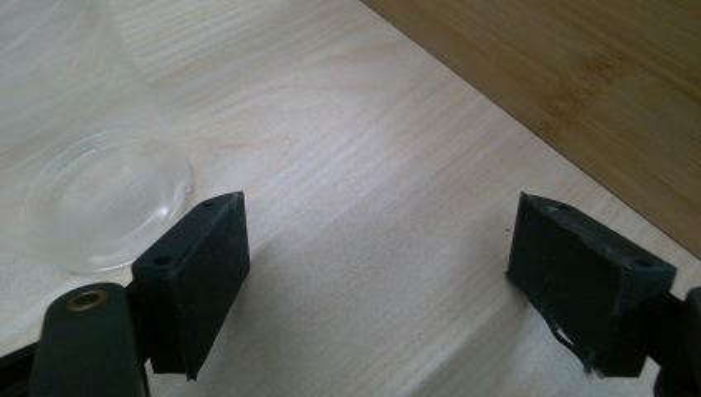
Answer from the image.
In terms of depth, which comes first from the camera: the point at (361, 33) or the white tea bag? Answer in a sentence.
No white tea bag in view, so I can't say.
If I'm looking through this camera, how far away is the point at (346, 351)? [cm] Tell me briefly.
Around 9.4 cm.
If you measured straight from the point at (290, 138) to the cup near (91, 166) with a ruler, what would you get? [cm] Answer in a sentence.
My estimate is 6.5 cm.
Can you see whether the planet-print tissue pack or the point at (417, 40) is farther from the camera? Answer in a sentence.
There isn't a planet-print tissue pack in this view.
